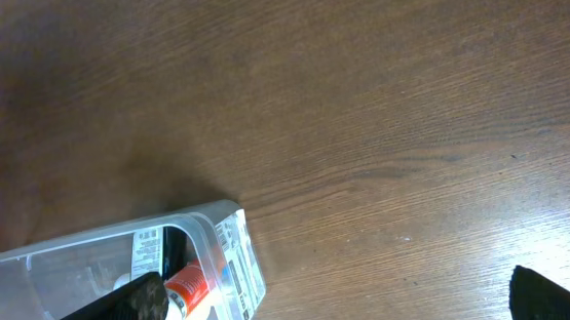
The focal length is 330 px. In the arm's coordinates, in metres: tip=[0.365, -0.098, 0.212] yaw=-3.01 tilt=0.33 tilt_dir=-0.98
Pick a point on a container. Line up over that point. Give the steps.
Container: pixel (63, 272)
Where the gripper would land: (362, 174)
Gap right in the picture ≈ -0.349 m
Gap up in the picture ≈ -0.127 m
Picture right, in the arm's axes = (cos(yaw), sin(yaw)) = (cos(-3.01), sin(-3.01)) = (-0.991, -0.131)
Picture up, in the arm's axes = (-sin(yaw), cos(yaw)) = (0.131, -0.991)
Move = gap right * picture right + gap up * picture up = -0.349 * (-0.991, -0.131) + (-0.127) * (0.131, -0.991) = (0.329, 0.172) m
Goal = tip + move = (0.365, -0.098) + (0.329, 0.172) = (0.694, 0.074) m
Length of the move = sqrt(0.329^2 + 0.172^2) = 0.371 m
Lined up before moving (within 0.02 m)? 0.371 >= 0.02, so no
